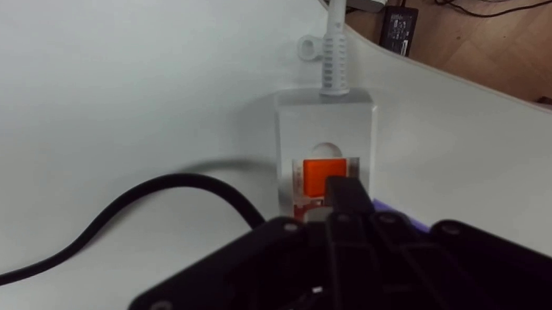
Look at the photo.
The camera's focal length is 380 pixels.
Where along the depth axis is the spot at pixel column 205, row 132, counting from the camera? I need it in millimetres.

Its depth is about 230 mm.

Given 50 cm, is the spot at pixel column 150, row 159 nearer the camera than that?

Yes.

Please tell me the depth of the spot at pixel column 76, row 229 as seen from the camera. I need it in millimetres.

It's roughly 258 mm from the lens.

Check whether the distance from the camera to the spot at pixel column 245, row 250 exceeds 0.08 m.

Yes.

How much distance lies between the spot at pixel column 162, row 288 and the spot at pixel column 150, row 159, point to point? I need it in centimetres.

16 cm

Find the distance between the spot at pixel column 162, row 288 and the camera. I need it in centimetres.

It's roughly 9 cm from the lens.

